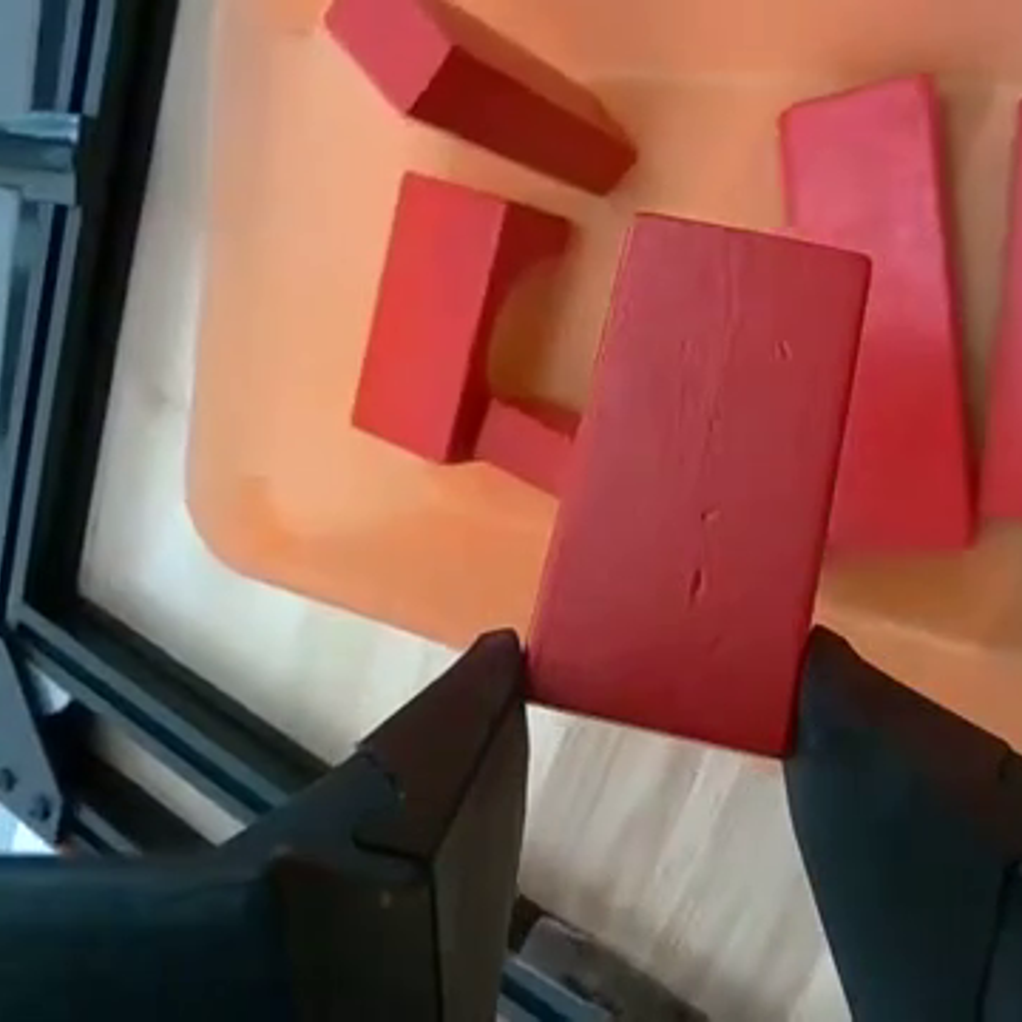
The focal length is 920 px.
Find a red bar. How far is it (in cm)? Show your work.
Location: (858, 137)
Edges: (856, 91), (897, 549)
Apparent size = √((897 − 856)² + (549 − 91)²) = 460 px
Physical size ≈ 8.8 cm
Distance from the camera = focal length × physical size / apparent size = 920 × 8.8 / 460 = 17.6 cm
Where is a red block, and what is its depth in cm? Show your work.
Location: (699, 484)
Edges: (652, 728), (742, 230)
Apparent size = √((742 − 652)² + (728 − 230)²) = 506 px
Physical size ≈ 5.6 cm
Distance from the camera = focal length × physical size / apparent size = 920 × 5.6 / 506 = 10.2 cm
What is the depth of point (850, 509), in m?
0.186
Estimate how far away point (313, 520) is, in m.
0.234
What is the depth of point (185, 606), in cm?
30.4
